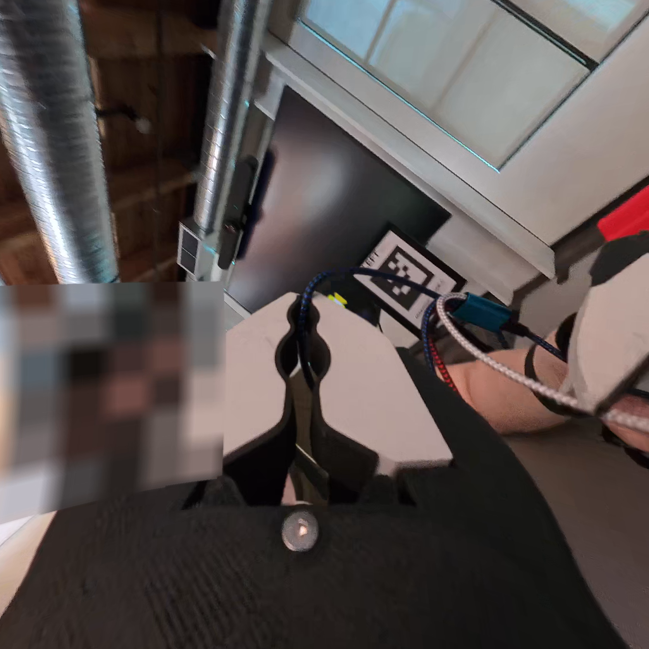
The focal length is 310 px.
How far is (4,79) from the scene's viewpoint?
4.139 ft

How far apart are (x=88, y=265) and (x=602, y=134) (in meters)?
3.696

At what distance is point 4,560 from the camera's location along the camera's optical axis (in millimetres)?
3334

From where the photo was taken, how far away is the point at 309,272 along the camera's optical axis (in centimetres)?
198.7

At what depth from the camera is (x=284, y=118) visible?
4.797 feet

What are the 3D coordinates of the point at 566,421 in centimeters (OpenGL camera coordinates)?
(28.5, -11.4, -39.6)

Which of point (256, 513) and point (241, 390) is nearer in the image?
point (256, 513)

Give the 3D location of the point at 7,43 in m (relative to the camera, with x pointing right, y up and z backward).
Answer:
(-1.323, 1.173, -1.171)

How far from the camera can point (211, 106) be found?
8.006 feet

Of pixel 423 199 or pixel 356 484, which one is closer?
pixel 356 484

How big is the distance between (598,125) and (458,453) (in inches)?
114.59

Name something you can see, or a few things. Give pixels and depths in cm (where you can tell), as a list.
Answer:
- blue braided cable (306, 327)
- red braided cable (441, 364)
- grey table (598, 544): 28.6 cm
- teal connector housing (483, 313): 16.6 cm

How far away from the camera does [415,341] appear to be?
317.0 cm

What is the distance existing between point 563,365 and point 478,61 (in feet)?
9.207

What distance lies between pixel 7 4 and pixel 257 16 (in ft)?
4.693

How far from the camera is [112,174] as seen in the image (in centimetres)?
272.9

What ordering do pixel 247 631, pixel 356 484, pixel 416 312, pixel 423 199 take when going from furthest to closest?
pixel 423 199, pixel 416 312, pixel 356 484, pixel 247 631

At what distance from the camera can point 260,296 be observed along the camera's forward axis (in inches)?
93.33
